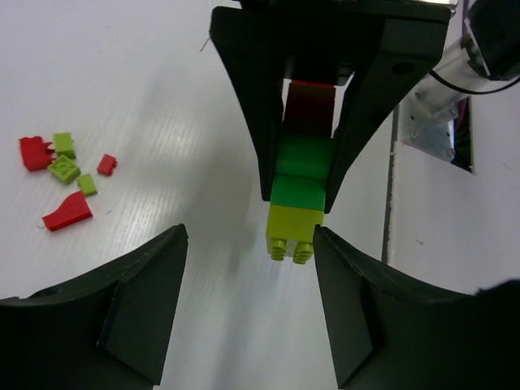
Where would the green lego at x=63, y=168 land, top or bottom, once the image is given a quarter-turn counterclockwise?
bottom

When the gripper slides sideways to push the green end brick at x=63, y=146, which side of the gripper leads, left or right, from the camera's view?
left

Would the green lego at x=63, y=168 be right of centre in a horizontally flipped copy of this image?
yes

Which edge of the image, left or right, is the gripper closer to than the green end brick at x=63, y=146 is?
right

